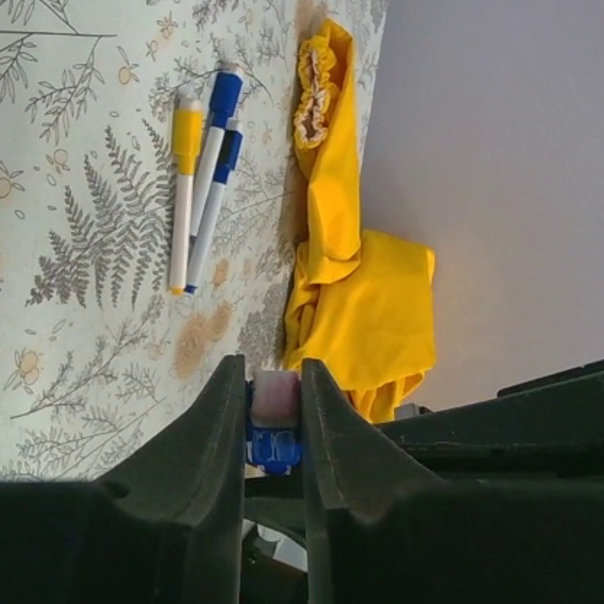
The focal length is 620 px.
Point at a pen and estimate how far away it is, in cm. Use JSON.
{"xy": [186, 122], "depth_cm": 33.8}
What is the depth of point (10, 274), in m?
0.252
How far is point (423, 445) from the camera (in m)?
0.175
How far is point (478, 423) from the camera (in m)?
0.177
